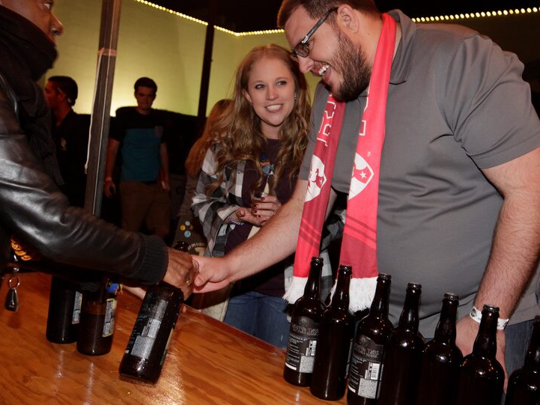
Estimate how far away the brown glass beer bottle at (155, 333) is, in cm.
131.1
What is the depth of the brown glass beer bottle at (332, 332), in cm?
133.8
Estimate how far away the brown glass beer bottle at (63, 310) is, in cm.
156.0
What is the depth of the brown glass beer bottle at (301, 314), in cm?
137.5
